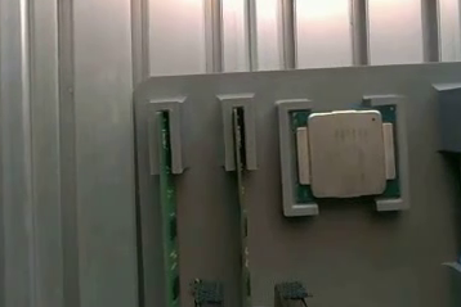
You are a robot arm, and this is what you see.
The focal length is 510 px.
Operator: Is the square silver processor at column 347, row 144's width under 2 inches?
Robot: yes
